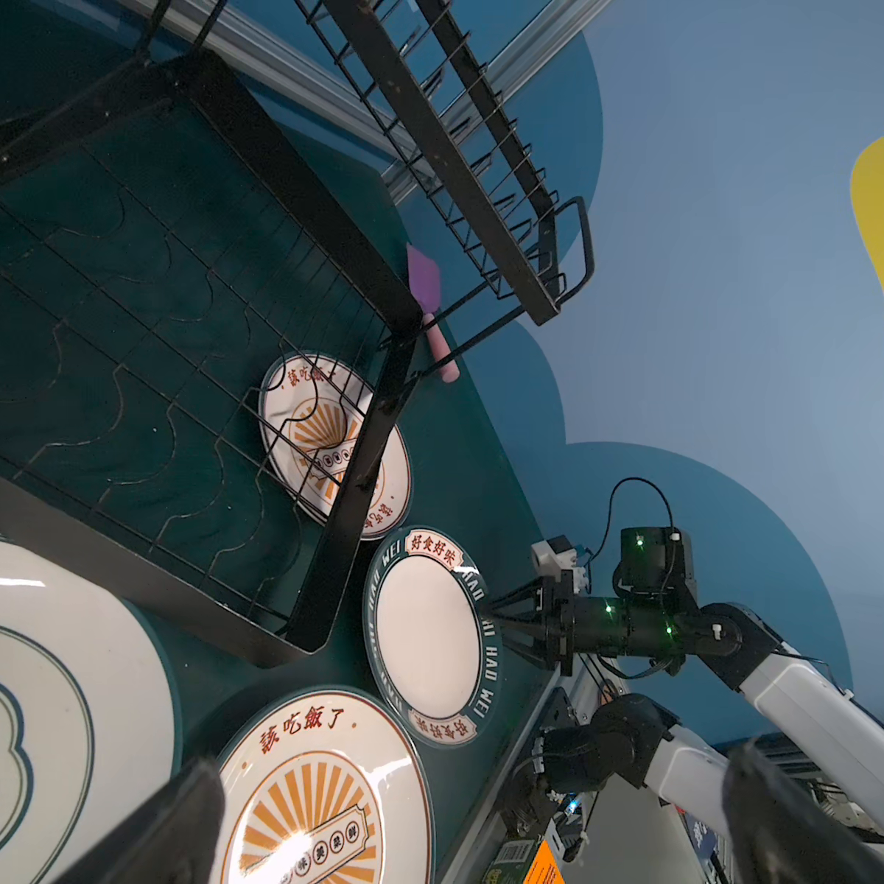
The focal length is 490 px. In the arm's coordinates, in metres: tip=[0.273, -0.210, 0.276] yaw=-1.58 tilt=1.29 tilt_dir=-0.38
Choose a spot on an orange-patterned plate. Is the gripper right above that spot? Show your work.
Orange-patterned plate: pixel (317, 397)
Where the gripper would land: (22, 848)
Offset right in the image ≈ 0.082 m
Offset up in the image ≈ 0.329 m
Image right, in the arm's axes = (cos(yaw), sin(yaw)) = (cos(-1.58), sin(-1.58)) = (-0.009, -1.000)
Image up, in the arm's axes = (-sin(yaw), cos(yaw)) = (1.000, -0.009)
Move = offset right × image right + offset up × image up = 0.082 × (-0.009, -1.000) + 0.329 × (1.000, -0.009) = (0.328, -0.085) m
Target = tip + move = (0.273, -0.210) + (0.328, -0.085) = (0.601, -0.295) m
Length of the move = √(0.328² + (-0.085)²) = 0.339 m
Lined up (within 0.02 m)? 0.339 ≥ 0.02, so no
